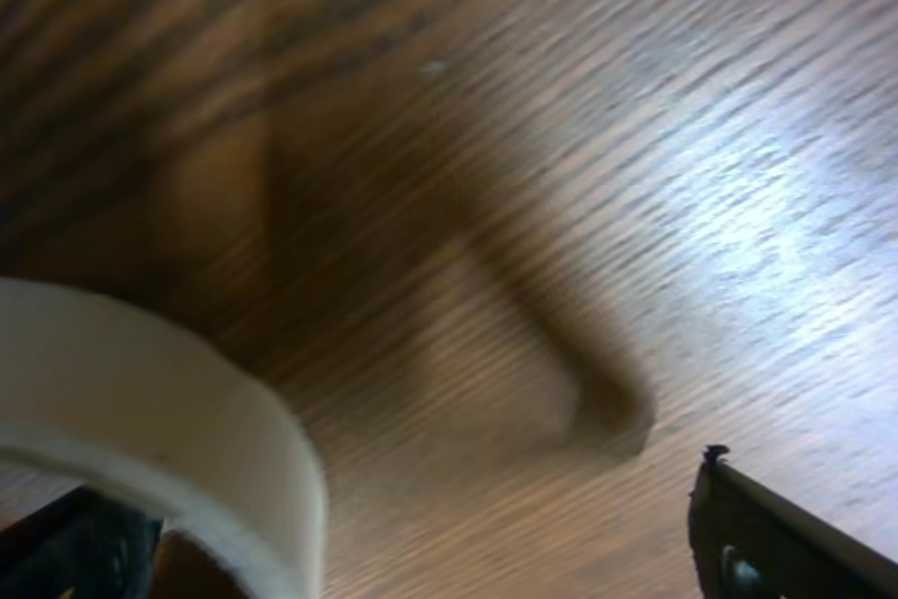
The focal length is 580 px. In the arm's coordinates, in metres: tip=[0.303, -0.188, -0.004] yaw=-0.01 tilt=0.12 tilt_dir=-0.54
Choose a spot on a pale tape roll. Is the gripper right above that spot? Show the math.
Pale tape roll: pixel (29, 373)
Spot straight below the gripper: (420, 459)
Offset right in the image: about -0.046 m
Offset up in the image: about 0.036 m
Image right, in the arm's axes = (cos(yaw), sin(yaw)) = (cos(-0.01), sin(-0.01)) = (1.000, -0.010)
Image up, in the arm's axes = (-sin(yaw), cos(yaw)) = (0.010, 1.000)
Move = offset right * image right + offset up * image up = -0.046 * (1.000, -0.010) + 0.036 * (0.010, 1.000) = (-0.046, 0.036) m
Target = tip + move = (0.303, -0.188) + (-0.046, 0.036) = (0.257, -0.152) m
Length of the move = sqrt((-0.046)^2 + 0.036^2) = 0.058 m
Lined up (within 0.02 m)? 0.058 >= 0.02, so no
